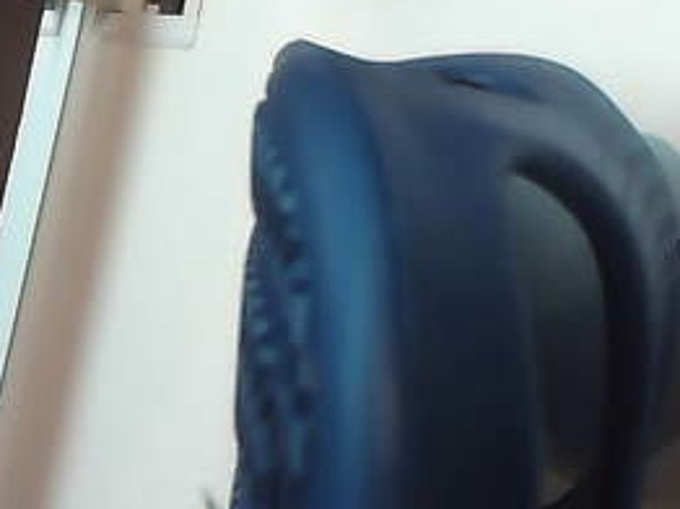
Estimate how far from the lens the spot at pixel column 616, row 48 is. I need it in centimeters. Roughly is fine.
The depth is 26 centimeters.
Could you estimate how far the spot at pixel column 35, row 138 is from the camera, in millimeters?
Approximately 634 millimeters.
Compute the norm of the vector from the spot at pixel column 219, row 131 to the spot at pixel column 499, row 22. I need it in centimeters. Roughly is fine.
The distance is about 18 centimeters.
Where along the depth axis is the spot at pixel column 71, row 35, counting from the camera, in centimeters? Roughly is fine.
Estimated at 62 centimeters.
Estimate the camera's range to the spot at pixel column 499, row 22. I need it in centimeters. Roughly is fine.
Roughly 30 centimeters from the viewpoint.
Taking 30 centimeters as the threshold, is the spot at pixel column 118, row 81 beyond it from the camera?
yes
